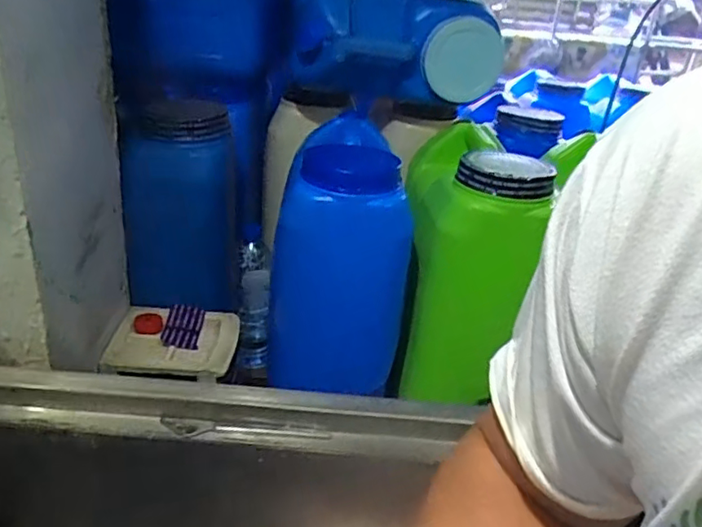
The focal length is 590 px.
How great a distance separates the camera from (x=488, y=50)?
103.7 cm

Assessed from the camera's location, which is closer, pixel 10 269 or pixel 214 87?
pixel 10 269

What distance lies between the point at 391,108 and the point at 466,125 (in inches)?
8.86

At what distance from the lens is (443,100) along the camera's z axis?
1.050 m

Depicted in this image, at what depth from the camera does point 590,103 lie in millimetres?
1629

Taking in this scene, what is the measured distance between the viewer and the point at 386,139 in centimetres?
106.8

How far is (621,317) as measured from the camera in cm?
23.1

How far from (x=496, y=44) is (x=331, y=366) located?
2.071 feet

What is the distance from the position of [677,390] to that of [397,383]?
71.6 centimetres

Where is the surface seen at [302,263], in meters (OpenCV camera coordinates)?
(-0.065, 0.001, 0.779)

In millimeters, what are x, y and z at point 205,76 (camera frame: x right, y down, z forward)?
(-239, -308, 964)

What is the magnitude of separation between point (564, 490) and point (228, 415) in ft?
1.208

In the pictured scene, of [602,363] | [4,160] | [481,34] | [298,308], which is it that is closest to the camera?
[602,363]

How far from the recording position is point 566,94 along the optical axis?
1.598m

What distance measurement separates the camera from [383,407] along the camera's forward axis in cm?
59.1

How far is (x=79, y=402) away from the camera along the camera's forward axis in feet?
1.924

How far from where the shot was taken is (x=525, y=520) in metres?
0.348

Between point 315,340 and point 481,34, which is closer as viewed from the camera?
point 315,340

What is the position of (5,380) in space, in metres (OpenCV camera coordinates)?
(-0.349, 0.118, 0.587)

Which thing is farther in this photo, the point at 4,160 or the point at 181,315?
the point at 181,315

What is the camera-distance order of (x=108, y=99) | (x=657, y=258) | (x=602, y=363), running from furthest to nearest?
(x=108, y=99) > (x=602, y=363) > (x=657, y=258)

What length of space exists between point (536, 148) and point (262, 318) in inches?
24.23

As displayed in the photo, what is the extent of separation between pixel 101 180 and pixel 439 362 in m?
0.570
